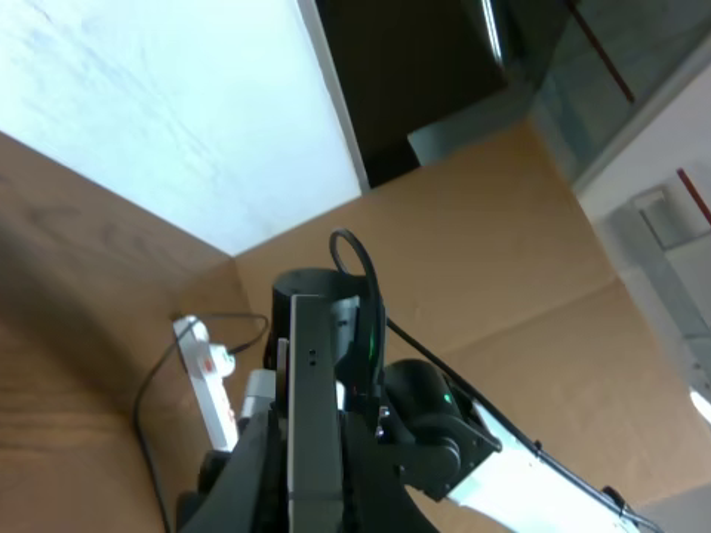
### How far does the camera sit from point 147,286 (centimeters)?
69.0

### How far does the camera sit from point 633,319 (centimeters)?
97.9

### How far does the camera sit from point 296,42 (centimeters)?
58.5

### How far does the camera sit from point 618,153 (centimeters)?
208.1

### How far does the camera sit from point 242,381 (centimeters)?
91.8

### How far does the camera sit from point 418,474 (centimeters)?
29.5

